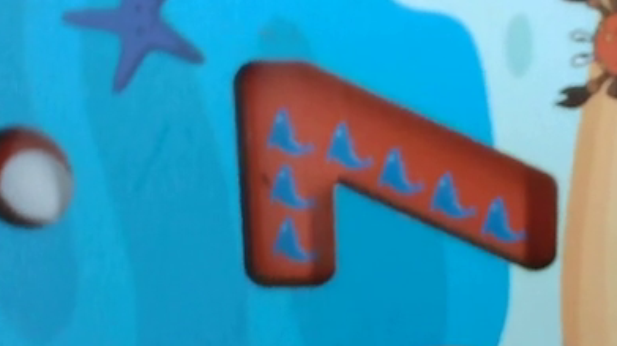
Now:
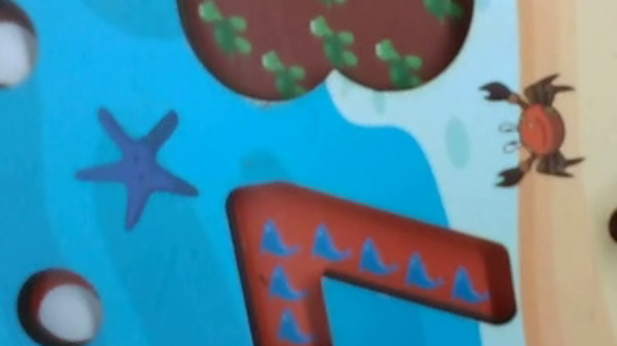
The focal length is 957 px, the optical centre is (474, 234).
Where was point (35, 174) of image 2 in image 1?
[15, 11]
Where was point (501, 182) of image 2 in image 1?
[562, 101]
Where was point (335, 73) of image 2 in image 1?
out of view
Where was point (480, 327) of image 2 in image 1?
[511, 270]
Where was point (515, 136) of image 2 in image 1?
[587, 48]
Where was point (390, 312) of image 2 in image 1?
[409, 236]
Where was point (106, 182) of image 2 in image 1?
[97, 32]
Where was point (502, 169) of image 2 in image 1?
[566, 86]
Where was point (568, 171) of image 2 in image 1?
out of view
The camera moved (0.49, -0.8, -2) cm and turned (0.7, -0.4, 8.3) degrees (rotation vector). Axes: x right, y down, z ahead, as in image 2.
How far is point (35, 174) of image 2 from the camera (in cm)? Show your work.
Match in image 1: (15, 11)
Lens distortion: small
Corrected for the turn = (15, 11) rotated by (-0.7, 0.4, -8.3) degrees = (-2, 92)
Disparity in y = 92 − 174 = -82 px
Pixels from centre = 92 − 234 = -142 px
Depth = (focal length × move down − pixels from centre × move ahead) / disparity = (957 × (-0.8) − (-142) × (-2)) / (-82) = (-765.6 − 284) / (-82) = -1049.6 / (-82) = 12.8 cm
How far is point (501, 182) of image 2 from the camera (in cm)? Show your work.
Match in image 1: (562, 101)
Lens distortion: small
Corrected for the turn = (562, 101) rotated by (-0.7, 0.4, -8.3) degrees = (549, 101)
Disparity in y = 101 − 182 = -81 px
Pixels from centre = 101 − 234 = -133 px
Depth = (focal length × move down − pixels from centre × move ahead) / disparity = (957 × (-0.8) − (-133) × (-2)) / (-81) = (-765.6 − 266) / (-81) = -1031.6 / (-81) = 12.7 cm
